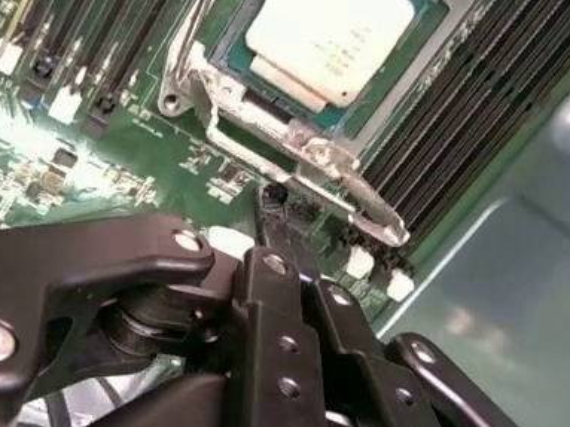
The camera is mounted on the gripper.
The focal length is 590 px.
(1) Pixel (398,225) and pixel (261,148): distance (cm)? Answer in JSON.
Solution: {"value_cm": 5.6}
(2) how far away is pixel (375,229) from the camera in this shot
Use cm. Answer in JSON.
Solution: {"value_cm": 21.6}
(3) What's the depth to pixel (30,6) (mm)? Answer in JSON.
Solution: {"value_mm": 170}
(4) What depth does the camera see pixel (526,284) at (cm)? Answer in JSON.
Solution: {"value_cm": 20.0}
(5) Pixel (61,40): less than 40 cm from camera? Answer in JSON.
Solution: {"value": true}
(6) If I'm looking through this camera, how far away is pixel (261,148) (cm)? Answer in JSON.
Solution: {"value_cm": 20.7}
